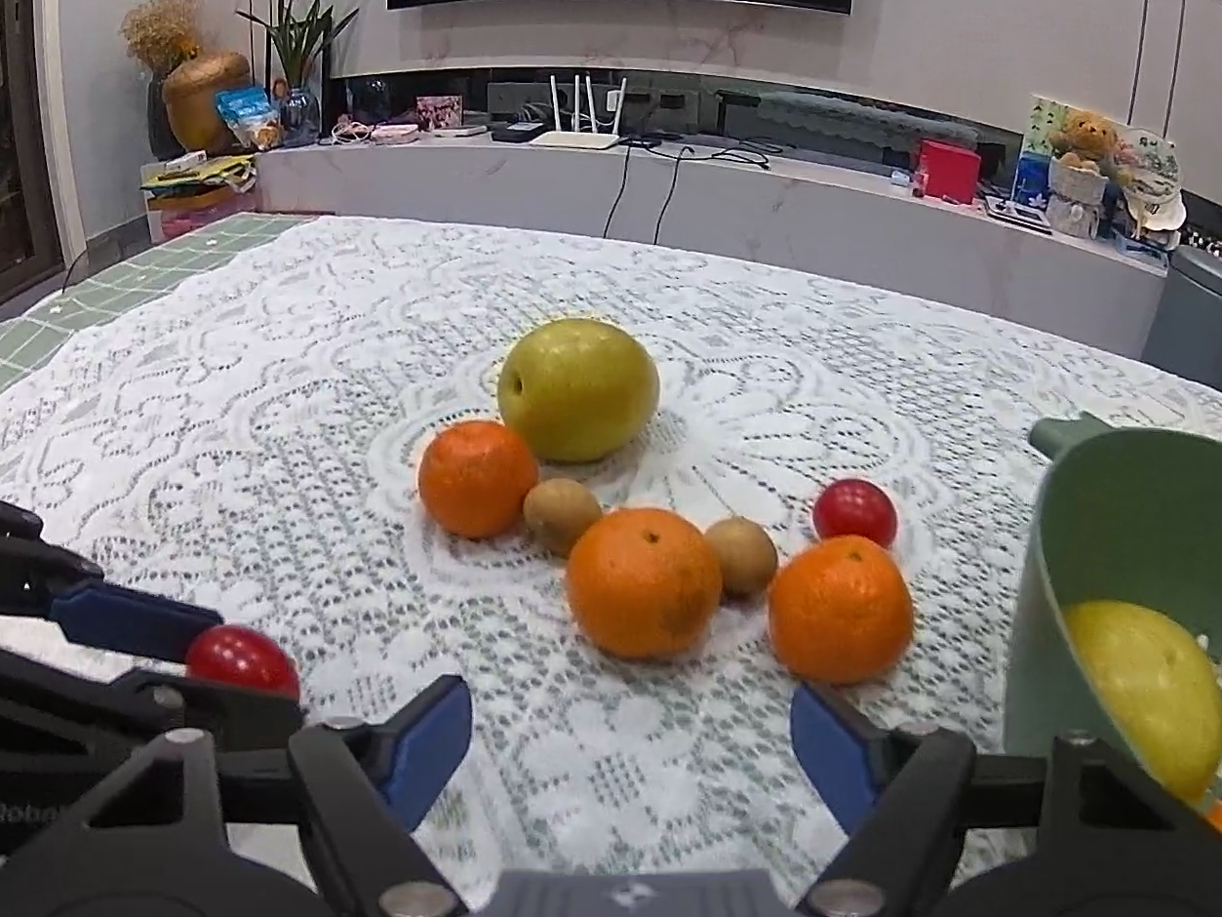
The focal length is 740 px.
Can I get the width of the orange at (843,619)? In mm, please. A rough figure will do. Width-wise, the orange at (843,619) comes in at 43 millimetres.
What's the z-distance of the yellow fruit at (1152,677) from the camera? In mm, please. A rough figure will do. The distance from the camera to the yellow fruit at (1152,677) is 143 millimetres.
